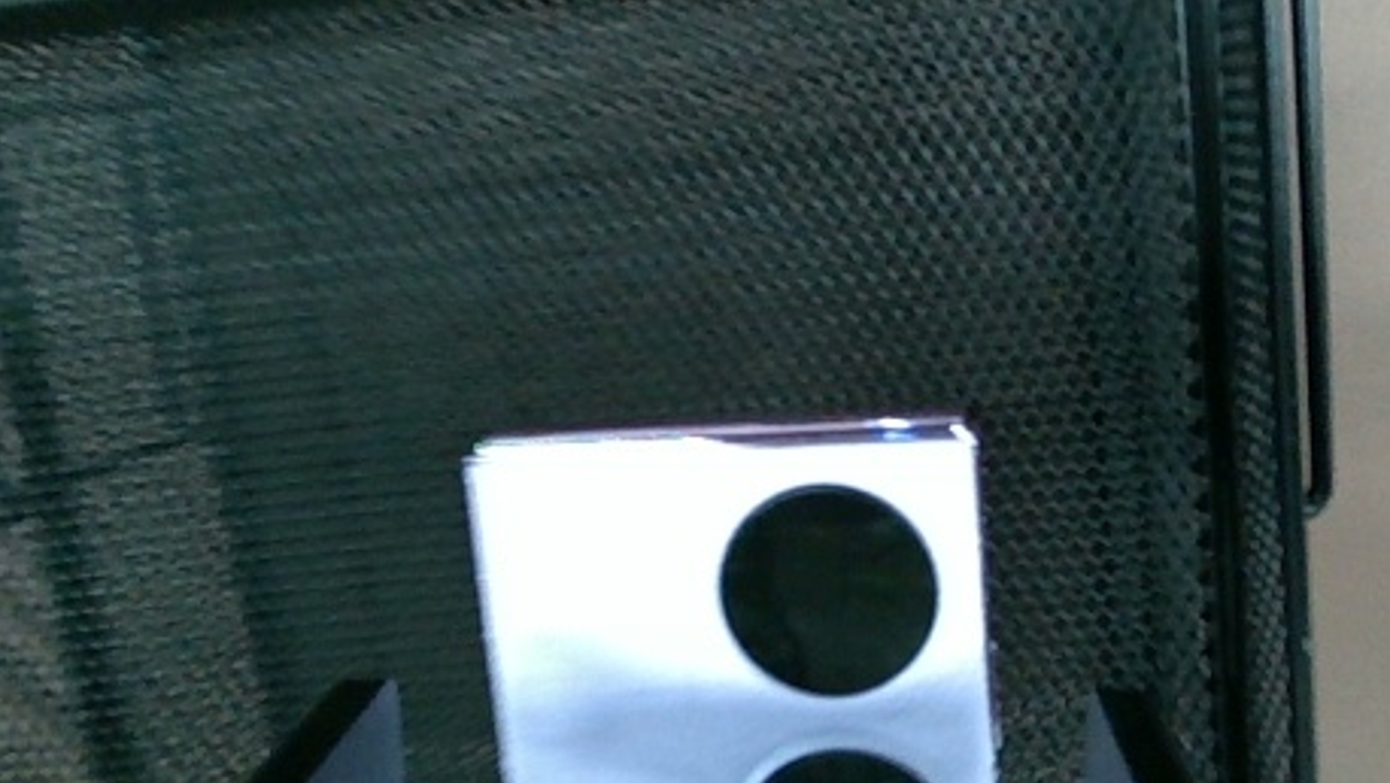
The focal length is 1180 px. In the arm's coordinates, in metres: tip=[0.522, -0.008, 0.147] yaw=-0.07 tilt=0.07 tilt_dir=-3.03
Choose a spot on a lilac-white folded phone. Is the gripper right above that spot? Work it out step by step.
Lilac-white folded phone: at (735, 723)
Where the gripper would land: (759, 690)
Error right in the picture ≈ -0.004 m
Error up in the picture ≈ -0.005 m
Picture right, in the arm's axes = (cos(yaw), sin(yaw)) = (cos(-0.07), sin(-0.07)) = (0.998, -0.070)
Picture up, in the arm's axes = (-sin(yaw), cos(yaw)) = (0.070, 0.998)
Move = error right × picture right + error up × picture up = -0.004 × (0.998, -0.070) + (-0.005) × (0.070, 0.998) = (-0.004, -0.005) m
New position = tip + move = (0.522, -0.008) + (-0.004, -0.005) = (0.518, -0.013) m
Length of the move = √((-0.004)² + (-0.005)²) = 0.006 m
Lined up (within 0.02 m)? 0.006 < 0.02, so yes
